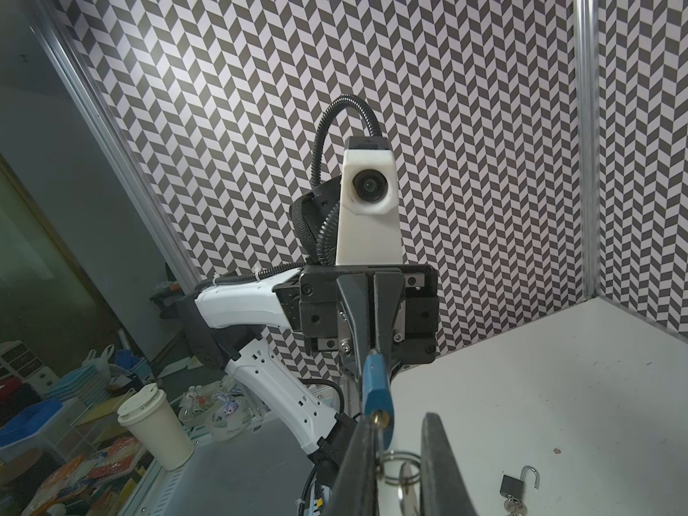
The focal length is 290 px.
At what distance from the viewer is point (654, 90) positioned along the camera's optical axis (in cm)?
47.5

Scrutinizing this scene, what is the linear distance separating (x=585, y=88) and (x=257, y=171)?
76.0 centimetres

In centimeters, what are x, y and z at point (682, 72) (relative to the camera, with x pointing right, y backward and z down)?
(58.9, -42.6, -31.0)

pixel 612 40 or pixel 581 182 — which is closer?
pixel 612 40

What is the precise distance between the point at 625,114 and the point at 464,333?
614mm

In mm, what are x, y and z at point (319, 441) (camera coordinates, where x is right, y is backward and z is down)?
(-37, -467, 284)

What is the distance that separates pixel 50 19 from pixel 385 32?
0.561 meters

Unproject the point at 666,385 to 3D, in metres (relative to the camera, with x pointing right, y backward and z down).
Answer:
(0.606, -0.434, 0.224)

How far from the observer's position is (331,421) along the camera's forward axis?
1.596ft

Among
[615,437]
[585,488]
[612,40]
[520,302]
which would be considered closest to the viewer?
[585,488]

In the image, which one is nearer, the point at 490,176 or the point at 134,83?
the point at 134,83

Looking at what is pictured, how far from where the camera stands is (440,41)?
595mm

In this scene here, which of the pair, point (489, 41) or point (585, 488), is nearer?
point (585, 488)

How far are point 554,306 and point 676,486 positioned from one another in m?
0.509

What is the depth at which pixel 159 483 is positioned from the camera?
0.730 metres

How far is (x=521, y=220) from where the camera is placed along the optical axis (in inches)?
27.48

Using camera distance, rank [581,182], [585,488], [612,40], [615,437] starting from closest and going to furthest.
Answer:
[585,488], [615,437], [612,40], [581,182]

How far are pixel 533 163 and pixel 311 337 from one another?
71.9cm

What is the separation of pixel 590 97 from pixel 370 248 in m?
0.756

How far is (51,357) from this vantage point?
109.40 inches

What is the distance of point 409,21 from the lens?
588 mm

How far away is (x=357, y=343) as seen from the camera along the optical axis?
145 millimetres

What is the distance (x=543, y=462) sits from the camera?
0.419 metres
